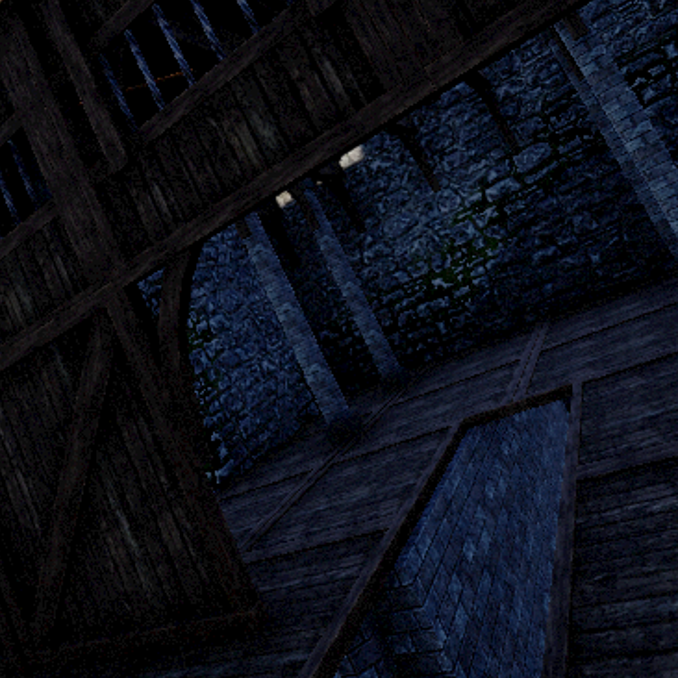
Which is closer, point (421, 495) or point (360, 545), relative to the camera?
point (360, 545)

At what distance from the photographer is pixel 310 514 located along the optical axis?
776 cm

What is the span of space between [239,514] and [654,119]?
38.7 ft

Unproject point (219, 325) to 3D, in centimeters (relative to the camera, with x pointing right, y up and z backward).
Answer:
(-283, 36, -1360)

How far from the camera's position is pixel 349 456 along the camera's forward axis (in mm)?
9676

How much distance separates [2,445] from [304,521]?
11.9 ft

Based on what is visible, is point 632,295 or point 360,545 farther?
point 632,295

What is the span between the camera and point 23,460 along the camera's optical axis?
575cm

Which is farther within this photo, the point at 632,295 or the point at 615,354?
the point at 632,295

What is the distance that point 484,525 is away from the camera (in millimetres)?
7697

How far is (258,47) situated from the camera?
3887 mm

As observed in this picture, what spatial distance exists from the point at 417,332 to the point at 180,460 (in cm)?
1204

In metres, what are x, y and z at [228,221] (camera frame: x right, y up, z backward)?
(-0.83, 0.88, -4.24)

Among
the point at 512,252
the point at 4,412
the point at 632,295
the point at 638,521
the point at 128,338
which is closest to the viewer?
the point at 638,521

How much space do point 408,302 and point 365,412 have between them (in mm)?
4443

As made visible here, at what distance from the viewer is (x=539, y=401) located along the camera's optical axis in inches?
335

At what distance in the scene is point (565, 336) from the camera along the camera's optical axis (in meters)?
11.7

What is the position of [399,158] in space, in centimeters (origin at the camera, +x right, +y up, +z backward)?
(151, 480, -1549)

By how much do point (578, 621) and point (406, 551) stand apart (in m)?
2.28

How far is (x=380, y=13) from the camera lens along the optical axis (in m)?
3.55

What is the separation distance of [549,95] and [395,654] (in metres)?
12.5

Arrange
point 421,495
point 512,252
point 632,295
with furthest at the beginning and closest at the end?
point 512,252 → point 632,295 → point 421,495

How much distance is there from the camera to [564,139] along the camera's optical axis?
14111mm
